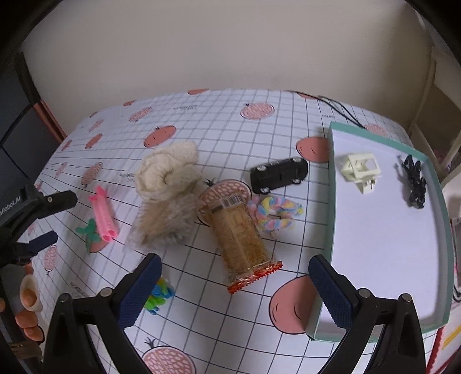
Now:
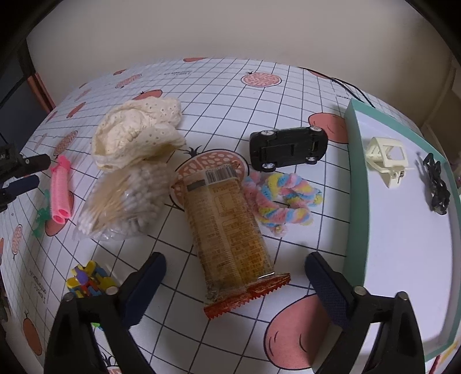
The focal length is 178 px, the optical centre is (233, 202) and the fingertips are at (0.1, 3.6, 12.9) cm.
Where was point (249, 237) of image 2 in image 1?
[253, 239]
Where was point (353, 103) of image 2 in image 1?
[333, 126]
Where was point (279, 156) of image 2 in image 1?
[272, 183]
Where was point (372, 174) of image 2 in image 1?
[348, 185]
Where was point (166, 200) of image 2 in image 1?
[195, 220]
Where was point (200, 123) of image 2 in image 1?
[212, 158]
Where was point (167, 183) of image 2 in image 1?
[195, 208]
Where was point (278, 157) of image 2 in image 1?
[271, 183]
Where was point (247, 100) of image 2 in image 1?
[246, 134]
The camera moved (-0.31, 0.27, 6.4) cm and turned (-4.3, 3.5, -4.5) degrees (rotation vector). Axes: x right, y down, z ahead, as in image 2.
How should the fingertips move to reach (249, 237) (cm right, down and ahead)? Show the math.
In image 1: (253, 239)
Lens distortion: small
With the camera's turn undone = (253, 239) rotated by (4.3, -3.5, 4.5) degrees = (239, 226)
Disparity in y = 226 - 237 = -11 px
Pixels from centre = 226 - 202 = 24 px
Depth = (focal length × move down - pixels from centre × move ahead) / disparity = (178 × 0.27 - 24 × 6.4) / (-11) = (48.06 - 153.6) / (-11) = -105.54 / (-11) = 9.6 cm
Right of the camera = (x - centre x) × depth / focal length = (249 - 233) × 9.6 / 178 = 0.9 cm
Down from the camera = (y - centre y) × depth / focal length = (237 - 202) × 9.6 / 178 = 1.9 cm
From the fingertips = (right, down, depth) - fingertips = (0.9, 1.9, 9.6) - (0.1, 3.6, 12.9) = (0.8, -1.7, -3.3) cm
Would closing now pinch that exact spot? no
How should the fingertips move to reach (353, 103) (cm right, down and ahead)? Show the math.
In image 1: (333, 126)
Lens distortion: too large to triangulate
Depth by eye ≈ 16.7 cm
Right of the camera ≈ 15.9 cm
Down from the camera ≈ -13.2 cm
From the fingertips = (right, down, depth) - fingertips = (15.9, -13.2, 16.7) - (0.1, 3.6, 12.9) = (15.8, -16.8, 3.8) cm
Would closing now pinch that exact spot? no
